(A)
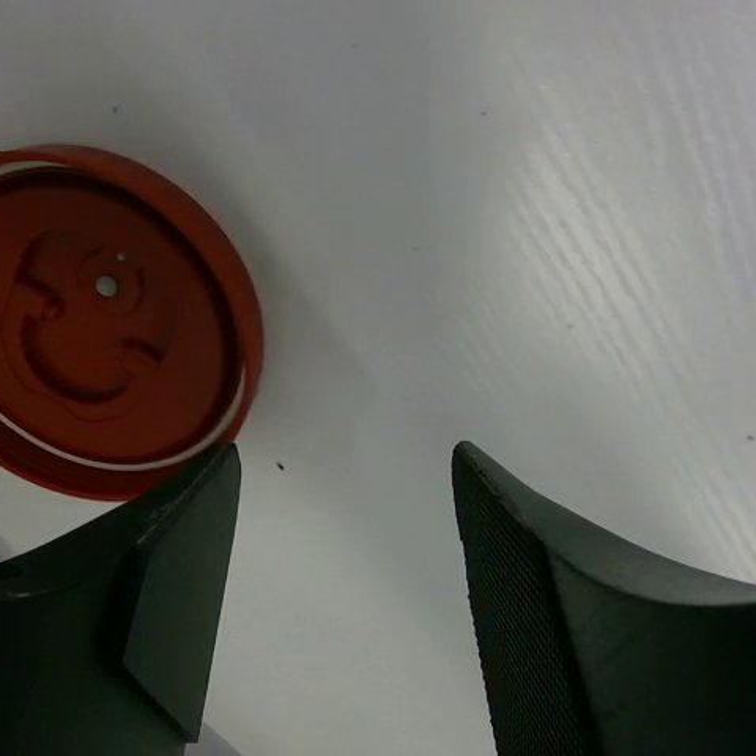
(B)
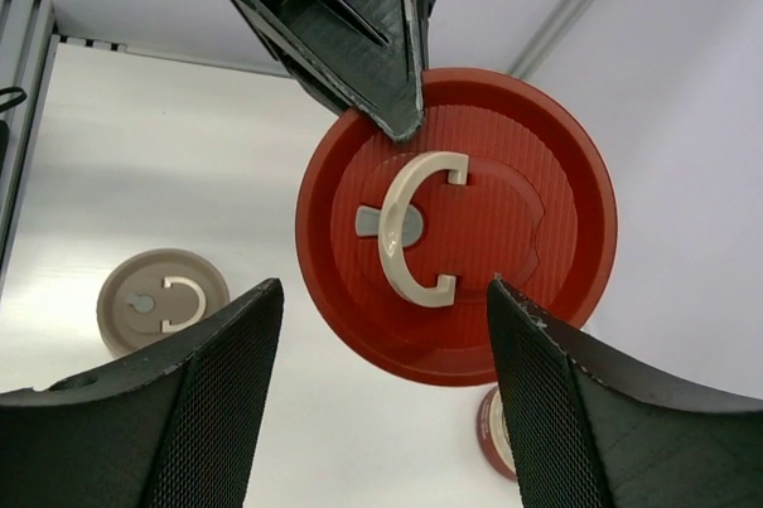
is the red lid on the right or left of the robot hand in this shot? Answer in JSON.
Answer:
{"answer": "right"}
